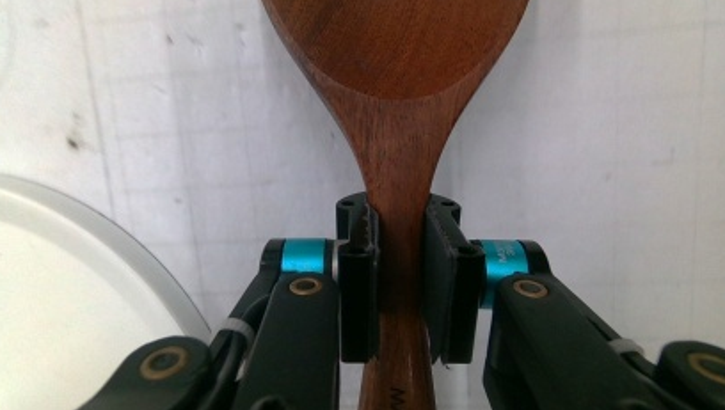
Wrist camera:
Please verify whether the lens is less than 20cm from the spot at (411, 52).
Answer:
yes
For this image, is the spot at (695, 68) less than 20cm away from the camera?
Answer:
yes
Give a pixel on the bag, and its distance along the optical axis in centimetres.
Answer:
I can't find the bag in this picture.
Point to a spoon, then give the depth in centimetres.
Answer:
(393, 102), 8.1cm
